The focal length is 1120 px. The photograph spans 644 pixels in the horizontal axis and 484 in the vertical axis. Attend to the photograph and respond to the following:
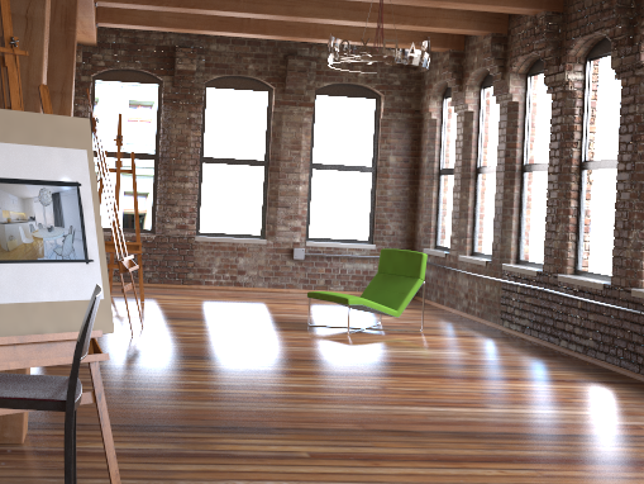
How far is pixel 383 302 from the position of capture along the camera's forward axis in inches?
440

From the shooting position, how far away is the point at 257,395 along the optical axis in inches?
281

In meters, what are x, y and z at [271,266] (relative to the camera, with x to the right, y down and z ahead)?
(-0.68, 0.33, 14.97)

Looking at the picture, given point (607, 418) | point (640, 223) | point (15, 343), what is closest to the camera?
point (15, 343)

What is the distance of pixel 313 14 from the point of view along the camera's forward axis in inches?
453

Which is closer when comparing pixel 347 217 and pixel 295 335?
pixel 295 335

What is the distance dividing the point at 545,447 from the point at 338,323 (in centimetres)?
554

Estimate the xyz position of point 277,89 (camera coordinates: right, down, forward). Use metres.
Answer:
(-0.59, -2.03, 14.83)

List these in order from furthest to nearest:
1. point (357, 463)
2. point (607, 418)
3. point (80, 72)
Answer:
point (80, 72) → point (607, 418) → point (357, 463)

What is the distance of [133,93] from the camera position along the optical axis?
14.7 m

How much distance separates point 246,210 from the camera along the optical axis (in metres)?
15.0

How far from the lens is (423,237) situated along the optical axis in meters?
14.9

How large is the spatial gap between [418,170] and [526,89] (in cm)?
359

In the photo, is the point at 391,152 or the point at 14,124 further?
the point at 391,152

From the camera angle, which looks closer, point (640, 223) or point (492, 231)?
point (640, 223)

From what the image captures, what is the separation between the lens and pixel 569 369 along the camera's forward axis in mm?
9184

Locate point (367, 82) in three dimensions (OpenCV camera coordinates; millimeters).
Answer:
(612, -2141, 15055)

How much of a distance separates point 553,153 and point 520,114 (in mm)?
1291

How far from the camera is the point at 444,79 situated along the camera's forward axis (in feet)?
46.2

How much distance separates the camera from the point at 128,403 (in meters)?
6.62

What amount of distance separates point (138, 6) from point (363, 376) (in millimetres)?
5088

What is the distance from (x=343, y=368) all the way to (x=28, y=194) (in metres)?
4.33

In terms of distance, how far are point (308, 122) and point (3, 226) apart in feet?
35.2
